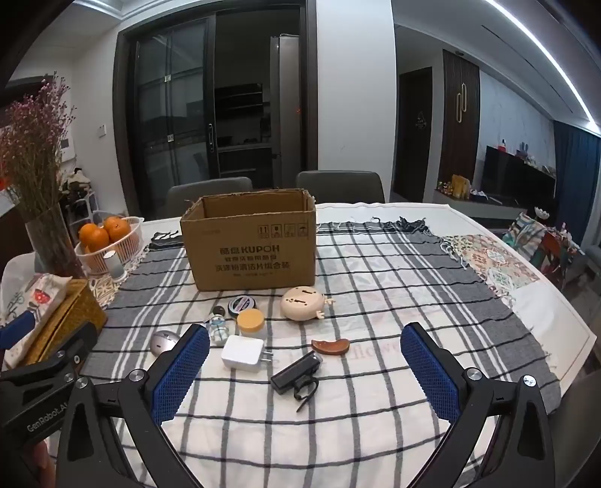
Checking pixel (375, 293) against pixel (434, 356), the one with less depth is pixel (434, 356).
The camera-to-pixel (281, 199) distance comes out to 48.0 centimeters.
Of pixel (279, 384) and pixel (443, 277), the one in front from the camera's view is pixel (279, 384).
